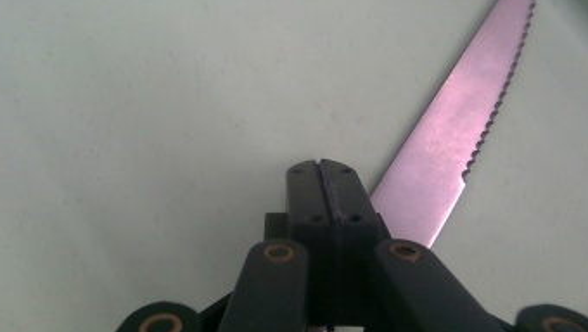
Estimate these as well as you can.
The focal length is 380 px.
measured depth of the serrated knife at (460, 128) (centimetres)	11.1
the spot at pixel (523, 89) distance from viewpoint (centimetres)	11.1
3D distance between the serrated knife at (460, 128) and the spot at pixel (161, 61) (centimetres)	9.4
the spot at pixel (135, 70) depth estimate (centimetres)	11.8
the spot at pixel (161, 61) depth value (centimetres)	11.8
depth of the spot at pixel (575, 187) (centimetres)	10.8
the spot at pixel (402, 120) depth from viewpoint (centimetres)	11.3
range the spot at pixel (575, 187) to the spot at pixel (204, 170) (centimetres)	10.7
